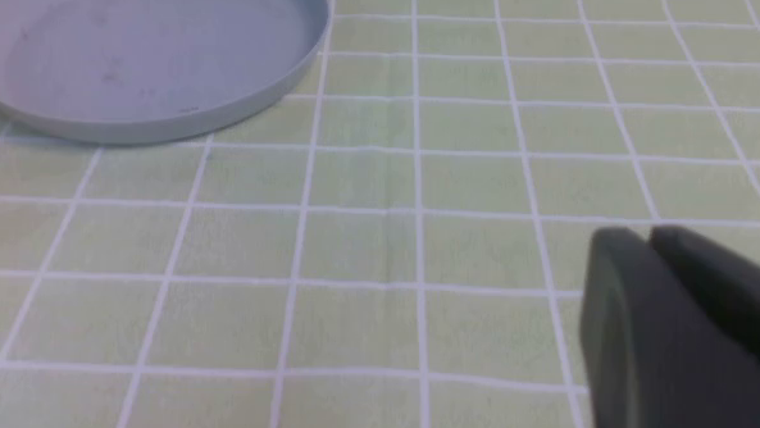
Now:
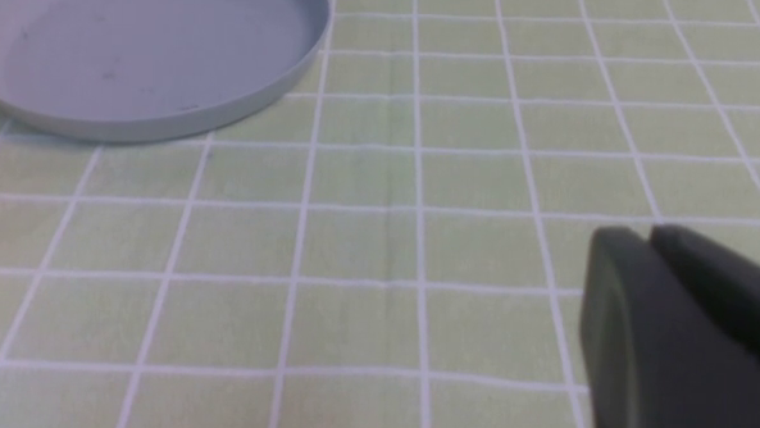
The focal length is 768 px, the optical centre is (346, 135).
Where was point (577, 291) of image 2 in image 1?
[576, 293]
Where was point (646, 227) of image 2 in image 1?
[646, 228]
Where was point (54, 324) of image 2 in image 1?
[54, 326]
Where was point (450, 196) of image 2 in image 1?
[449, 198]
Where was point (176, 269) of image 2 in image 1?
[176, 271]
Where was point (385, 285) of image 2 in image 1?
[384, 286]
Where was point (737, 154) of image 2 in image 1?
[735, 156]
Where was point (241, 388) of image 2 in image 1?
[241, 390]
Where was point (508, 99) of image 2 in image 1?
[507, 101]
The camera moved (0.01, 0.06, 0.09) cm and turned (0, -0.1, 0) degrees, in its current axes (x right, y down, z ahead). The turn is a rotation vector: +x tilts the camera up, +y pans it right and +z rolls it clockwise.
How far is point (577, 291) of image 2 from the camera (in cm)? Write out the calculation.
In image 1: (576, 293)
Lens distortion: small
Corrected for the turn = (576, 293) rotated by (0, 0.1, 0) degrees = (577, 293)
Parallax in y = 293 - 291 = 2 px, too small to triangulate
Depth by eye: about 29.5 cm
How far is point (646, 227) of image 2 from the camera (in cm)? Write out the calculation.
In image 1: (646, 228)
Lens distortion: small
Corrected for the turn = (646, 228) rotated by (0, 0.1, 0) degrees = (648, 228)
Parallax in x = 648 - 646 = 2 px, too small to triangulate
Depth by eye: about 32.3 cm
